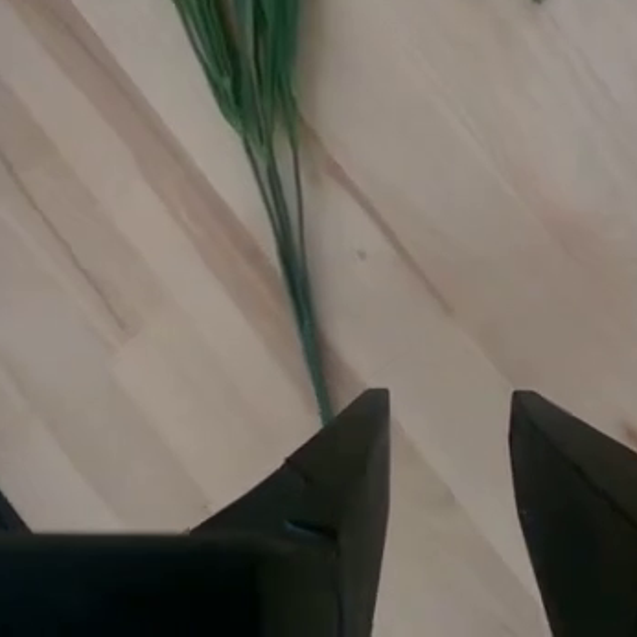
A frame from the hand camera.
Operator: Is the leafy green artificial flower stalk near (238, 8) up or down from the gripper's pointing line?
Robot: up
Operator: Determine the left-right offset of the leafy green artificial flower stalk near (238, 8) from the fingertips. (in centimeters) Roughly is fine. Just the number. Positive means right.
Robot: -7
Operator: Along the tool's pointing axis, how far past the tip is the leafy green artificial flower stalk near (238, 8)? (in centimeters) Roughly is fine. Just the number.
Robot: 16
